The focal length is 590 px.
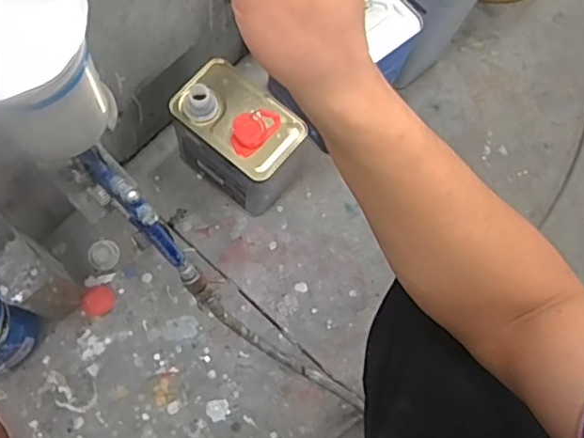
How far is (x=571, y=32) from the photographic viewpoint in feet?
3.530

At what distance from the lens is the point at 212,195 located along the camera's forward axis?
916 millimetres

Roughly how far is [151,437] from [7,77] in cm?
58.1

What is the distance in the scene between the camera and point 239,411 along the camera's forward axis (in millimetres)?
825

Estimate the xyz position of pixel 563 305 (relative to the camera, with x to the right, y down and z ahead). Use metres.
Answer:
(0.168, 0.054, 0.374)

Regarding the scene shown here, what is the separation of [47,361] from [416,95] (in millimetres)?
728

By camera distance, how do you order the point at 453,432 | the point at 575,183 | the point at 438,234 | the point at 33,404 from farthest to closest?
the point at 575,183
the point at 33,404
the point at 453,432
the point at 438,234

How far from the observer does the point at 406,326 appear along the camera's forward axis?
475mm

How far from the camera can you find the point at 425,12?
2.733 ft

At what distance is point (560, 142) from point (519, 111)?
82 millimetres

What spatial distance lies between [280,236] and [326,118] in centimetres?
61.8

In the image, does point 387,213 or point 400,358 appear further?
point 400,358

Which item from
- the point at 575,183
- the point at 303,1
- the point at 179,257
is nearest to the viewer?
the point at 303,1

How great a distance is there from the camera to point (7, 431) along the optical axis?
0.790m

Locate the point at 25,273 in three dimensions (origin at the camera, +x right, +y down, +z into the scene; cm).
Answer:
(-31.4, 6.5, 67.4)

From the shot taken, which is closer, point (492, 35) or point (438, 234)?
point (438, 234)

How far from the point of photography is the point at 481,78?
103.0cm

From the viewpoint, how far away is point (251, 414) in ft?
2.711

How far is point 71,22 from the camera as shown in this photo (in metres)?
0.387

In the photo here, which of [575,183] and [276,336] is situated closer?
[276,336]

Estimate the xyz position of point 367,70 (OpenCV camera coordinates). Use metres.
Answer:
(0.036, -0.071, 0.285)

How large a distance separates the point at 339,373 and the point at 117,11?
570 mm

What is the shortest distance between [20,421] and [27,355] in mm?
89
